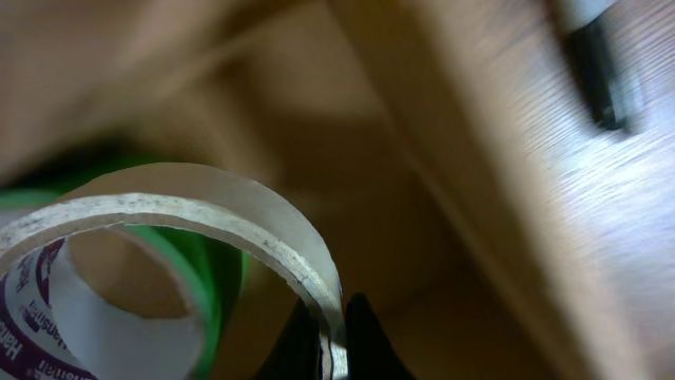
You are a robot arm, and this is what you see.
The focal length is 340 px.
Measured from the camera, the point at (587, 163) is 14.9 cm away.
The segment joining the point at (126, 112) and the point at (603, 249) has a length of 22.4 cm.
Between the point at (123, 331) and the point at (62, 182), the distance is 7.0 cm.
The point at (603, 249) sits 16.3 cm from the camera.
Seen from the camera, the point at (506, 136) lies at a depth of 14.5 cm.
From where the picture was taken, the point at (533, 301) is about 17.2 cm away.
